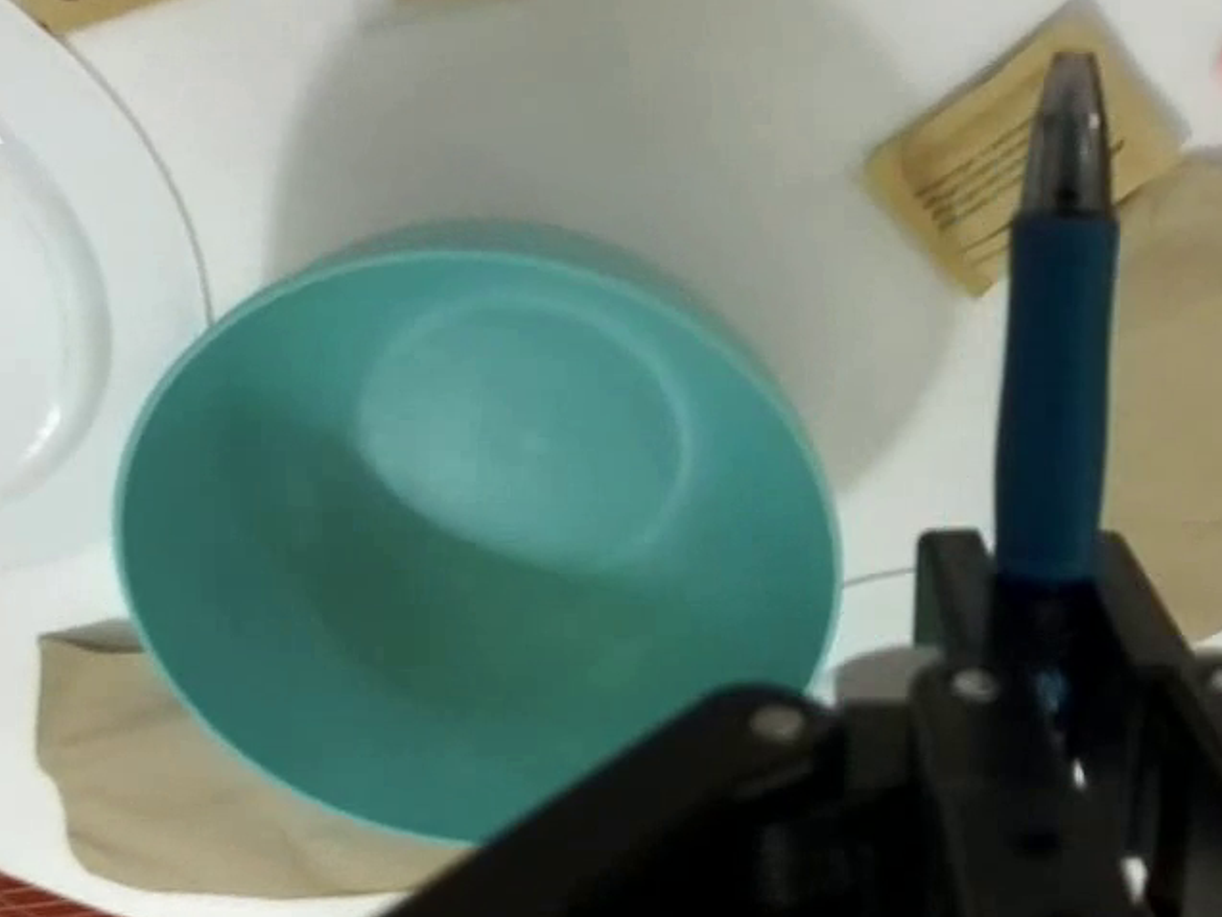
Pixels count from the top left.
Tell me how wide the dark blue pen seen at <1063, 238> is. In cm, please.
1.1 cm

